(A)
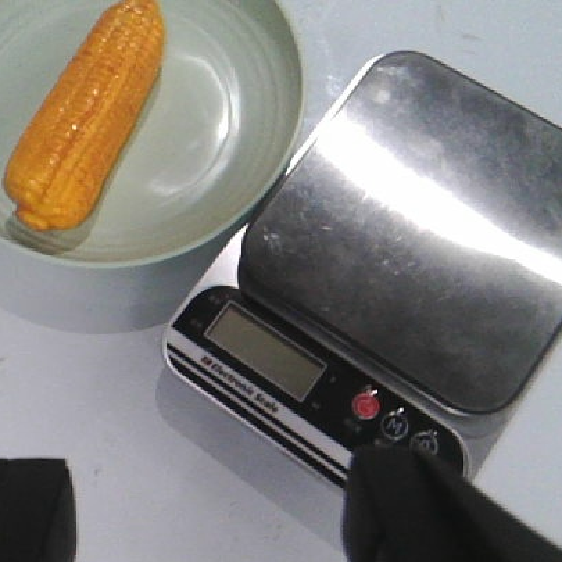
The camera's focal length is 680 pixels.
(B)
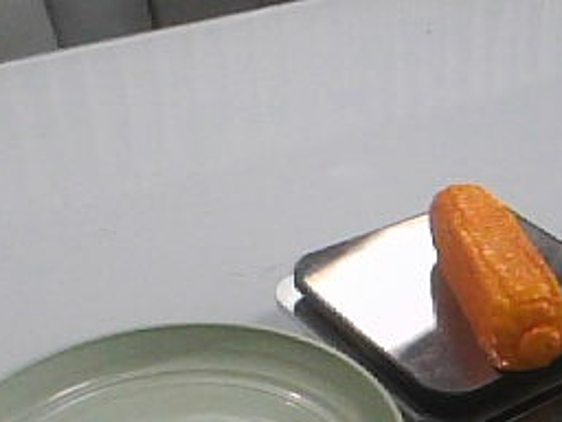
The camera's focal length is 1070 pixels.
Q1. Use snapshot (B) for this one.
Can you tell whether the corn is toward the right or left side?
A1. right

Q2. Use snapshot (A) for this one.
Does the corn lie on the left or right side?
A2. left

